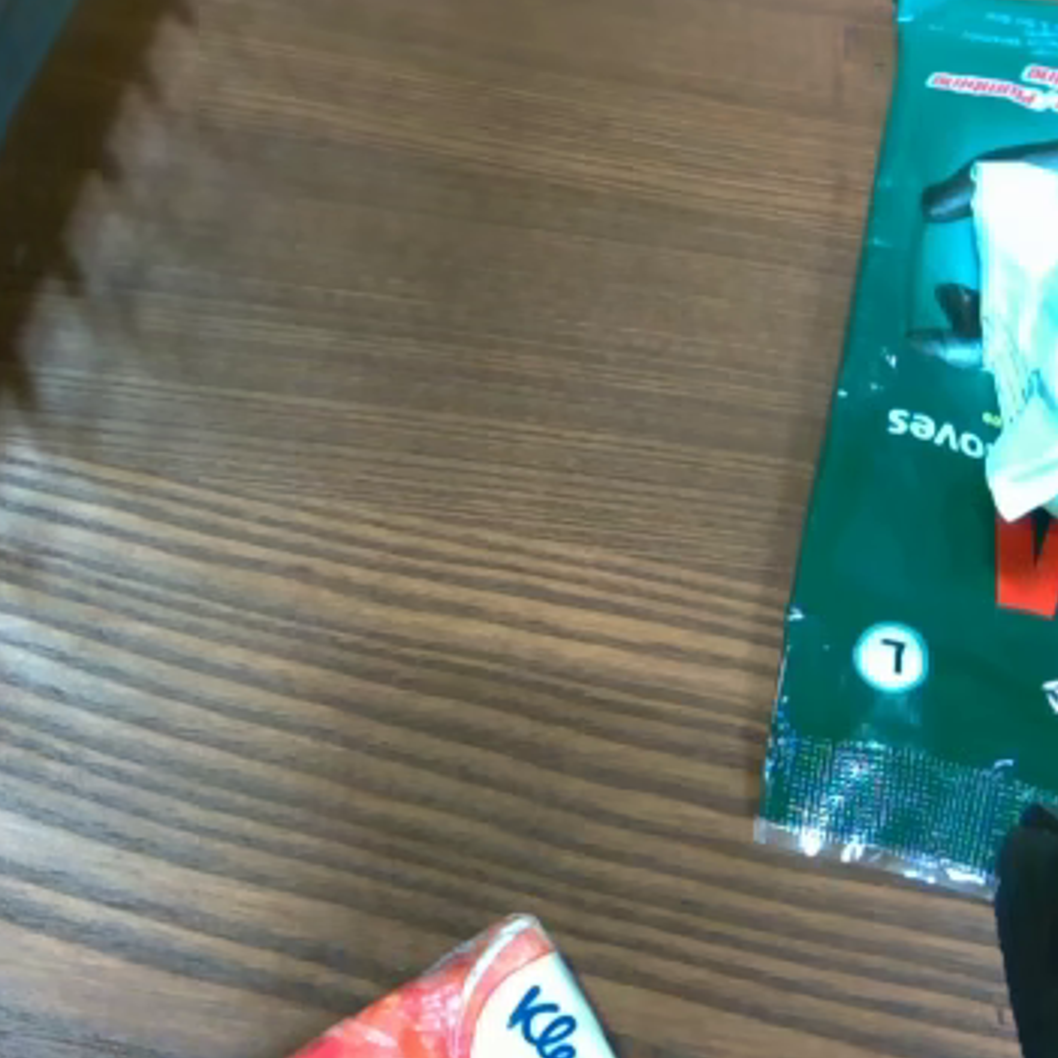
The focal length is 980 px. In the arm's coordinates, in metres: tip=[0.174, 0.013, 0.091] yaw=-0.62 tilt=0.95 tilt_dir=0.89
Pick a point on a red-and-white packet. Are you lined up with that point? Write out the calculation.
Red-and-white packet: at (492, 1005)
Spot straight below the gripper: (436, 951)
Error right in the picture ≈ 0.011 m
Error up in the picture ≈ -0.010 m
Picture right, in the arm's axes = (cos(yaw), sin(yaw)) = (cos(-0.62), sin(-0.62)) = (0.814, -0.581)
Picture up, in the arm's axes = (-sin(yaw), cos(yaw)) = (0.581, 0.814)
Move = error right · picture right + error up · picture up = 0.011 · (0.814, -0.581) + (-0.010) · (0.581, 0.814) = (0.003, -0.015) m
Target = tip + move = (0.174, 0.013) + (0.003, -0.015) = (0.177, -0.002) m
Distance to move = √(0.003² + (-0.015)²) = 0.015 m
Lined up (within 0.02 m)? 0.015 < 0.02, so yes
